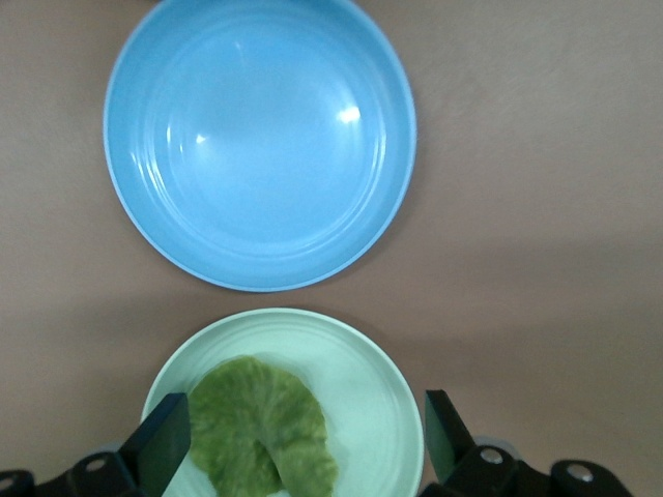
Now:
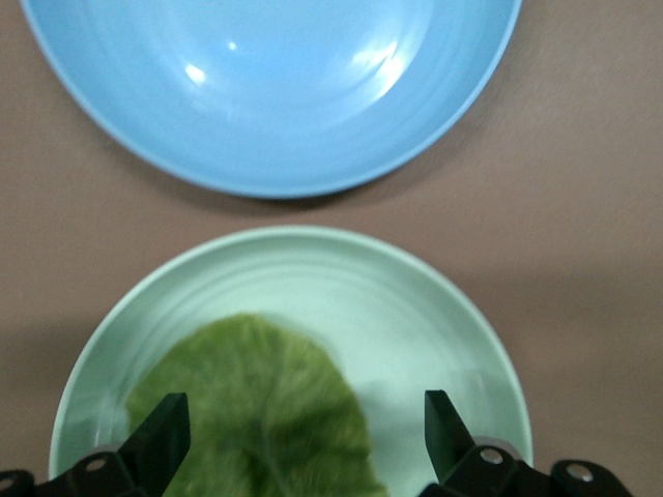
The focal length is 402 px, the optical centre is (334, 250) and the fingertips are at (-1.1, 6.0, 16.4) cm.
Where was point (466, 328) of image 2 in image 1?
[389, 372]
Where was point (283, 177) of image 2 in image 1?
[270, 281]
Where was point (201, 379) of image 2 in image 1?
[223, 394]
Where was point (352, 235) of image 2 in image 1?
[314, 313]
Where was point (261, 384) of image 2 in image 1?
[260, 398]
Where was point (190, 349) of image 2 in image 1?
[216, 376]
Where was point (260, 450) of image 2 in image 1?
[260, 436]
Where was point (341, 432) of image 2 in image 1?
[309, 426]
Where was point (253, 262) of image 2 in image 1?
[253, 324]
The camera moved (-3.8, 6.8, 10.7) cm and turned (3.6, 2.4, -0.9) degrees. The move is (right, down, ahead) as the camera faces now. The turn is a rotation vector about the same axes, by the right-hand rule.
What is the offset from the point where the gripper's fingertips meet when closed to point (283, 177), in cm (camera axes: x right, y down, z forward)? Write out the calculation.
Match in image 1: (270, 281)
Lens distortion: small
Without the rotation = (270, 281) rotated by (-3.6, -2.4, 0.9) degrees = (251, 306)
Parallax in y = 306 - 177 = 129 px
Pixels from centre = 306 - 250 = 56 px
Depth = (focal length * move down - pixels from centre * move ahead) / parallax = (402 * 6.8 - 56 * 10.7) / 129 = (2733.6 - 599.2) / 129 = 2134.4 / 129 = 16.5 cm
Right of the camera = (x - centre x) * depth / focal length = (283 - 334) * 16.5 / 402 = -2.1 cm
Down from the camera = (y - centre y) * depth / focal length = (177 - 250) * 16.5 / 402 = -3.0 cm
Offset = (right, down, depth) - fingertips = (-2.1, -3.0, 16.5) - (-1.1, 6.0, 16.4) = (-1.0, -9.0, 0.1) cm
Between the fingers? no
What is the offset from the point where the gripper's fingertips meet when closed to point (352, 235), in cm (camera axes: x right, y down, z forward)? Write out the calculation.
Match in image 1: (314, 313)
Lens distortion: small
Without the rotation = (314, 313) rotated by (-3.6, -2.4, 0.9) degrees = (296, 339)
Parallax in y = 339 - 235 = 104 px
Pixels from centre = 339 - 250 = 89 px
Depth = (focal length * move down - pixels from centre * move ahead) / parallax = (402 * 6.8 - 89 * 10.7) / 104 = (2733.6 - 952.3) / 104 = 1781.3 / 104 = 17.1 cm
Right of the camera = (x - centre x) * depth / focal length = (352 - 334) * 17.1 / 402 = 0.8 cm
Down from the camera = (y - centre y) * depth / focal length = (235 - 250) * 17.1 / 402 = -0.6 cm
Offset = (right, down, depth) - fingertips = (0.8, -0.6, 17.1) - (-1.1, 6.0, 16.4) = (1.9, -6.6, 0.7) cm
Between the fingers? no
